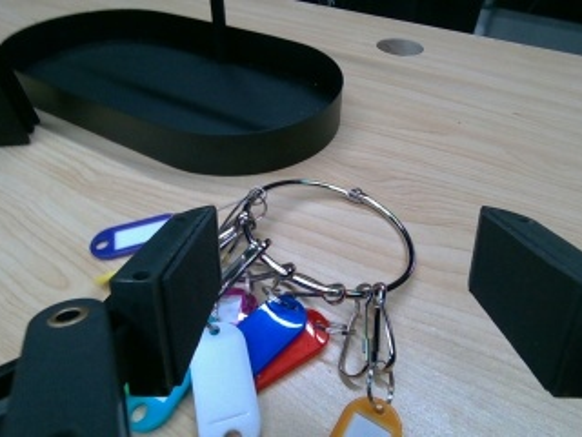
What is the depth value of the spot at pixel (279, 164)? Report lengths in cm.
25.0 cm.
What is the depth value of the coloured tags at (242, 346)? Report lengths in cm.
15.1 cm.
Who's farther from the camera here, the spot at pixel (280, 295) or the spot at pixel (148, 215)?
The spot at pixel (148, 215).
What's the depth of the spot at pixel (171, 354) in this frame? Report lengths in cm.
7.3 cm.
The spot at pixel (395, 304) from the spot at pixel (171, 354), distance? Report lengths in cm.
12.6 cm.
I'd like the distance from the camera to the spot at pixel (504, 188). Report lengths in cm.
23.8 cm.
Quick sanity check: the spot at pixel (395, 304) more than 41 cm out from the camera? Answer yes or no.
No.
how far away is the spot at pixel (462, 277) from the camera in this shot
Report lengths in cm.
18.8 cm.
